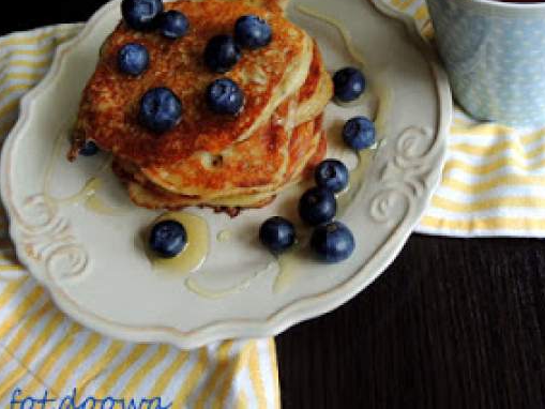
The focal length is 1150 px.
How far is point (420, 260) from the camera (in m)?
0.488
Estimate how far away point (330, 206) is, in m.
0.485
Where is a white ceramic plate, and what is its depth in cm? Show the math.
Location: (237, 268)
Opposite edges: (31, 271), (442, 75)
Apparent size = √((442 - 31)² + (271 - 75)²) = 455 px
Physical size ≈ 19.9 cm
Depth = focal length · physical size / apparent size = 1150 · 19.9 / 455 = 50.3 cm
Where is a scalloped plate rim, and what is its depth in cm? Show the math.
Location: (297, 306)
Opposite edges: (40, 281), (448, 91)
Apparent size = √((448 - 40)² + (281 - 91)²) = 450 px
Physical size ≈ 18.2 cm
Depth = focal length · physical size / apparent size = 1150 · 18.2 / 450 = 46.5 cm
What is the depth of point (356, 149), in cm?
51.3
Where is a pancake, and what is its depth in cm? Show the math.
Location: (191, 82)
Opposite edges: (73, 136), (306, 35)
Apparent size = √((306 - 73)² + (136 - 35)²) = 254 px
Physical size ≈ 11.0 cm
Depth = focal length · physical size / apparent size = 1150 · 11.0 / 254 = 49.8 cm
